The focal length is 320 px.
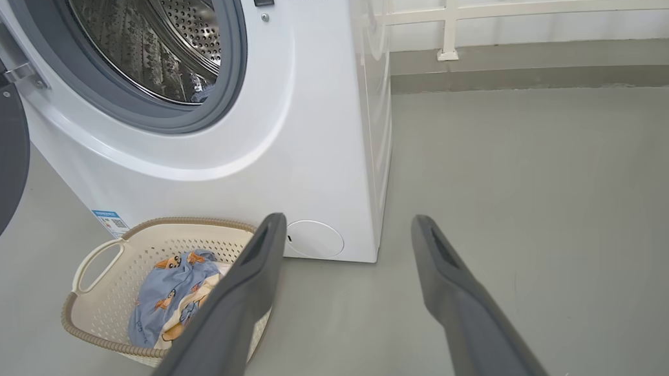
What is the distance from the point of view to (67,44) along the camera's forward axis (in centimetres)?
43.6

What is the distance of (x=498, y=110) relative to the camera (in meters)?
0.938

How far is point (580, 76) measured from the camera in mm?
950

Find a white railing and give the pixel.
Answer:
[540, 3]

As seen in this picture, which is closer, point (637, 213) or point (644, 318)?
point (644, 318)

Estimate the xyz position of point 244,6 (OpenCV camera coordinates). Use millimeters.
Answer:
(-96, -193, 329)

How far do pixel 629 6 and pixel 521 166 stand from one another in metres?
0.655

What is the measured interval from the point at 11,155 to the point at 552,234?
2.869 feet

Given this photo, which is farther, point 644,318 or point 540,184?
point 540,184

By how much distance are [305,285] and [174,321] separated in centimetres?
21.5

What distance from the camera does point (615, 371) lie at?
1.316 ft

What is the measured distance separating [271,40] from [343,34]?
8.8 cm

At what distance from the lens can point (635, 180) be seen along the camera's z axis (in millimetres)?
642

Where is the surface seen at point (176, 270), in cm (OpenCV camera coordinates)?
(-28.0, 14.6, 57.5)

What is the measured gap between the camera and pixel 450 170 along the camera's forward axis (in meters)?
0.762

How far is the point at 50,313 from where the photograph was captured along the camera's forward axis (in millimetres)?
622

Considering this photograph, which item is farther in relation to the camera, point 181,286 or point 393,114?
point 393,114

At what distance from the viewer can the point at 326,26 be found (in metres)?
0.310
